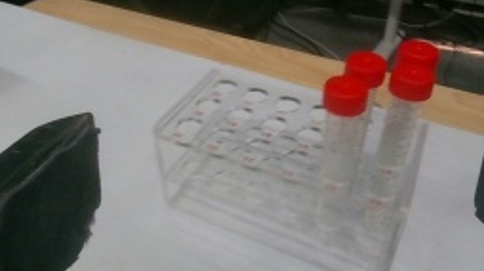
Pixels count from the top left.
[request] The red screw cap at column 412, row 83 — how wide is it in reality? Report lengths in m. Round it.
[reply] about 0.02 metres
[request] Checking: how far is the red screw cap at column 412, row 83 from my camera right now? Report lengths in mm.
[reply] about 196 millimetres
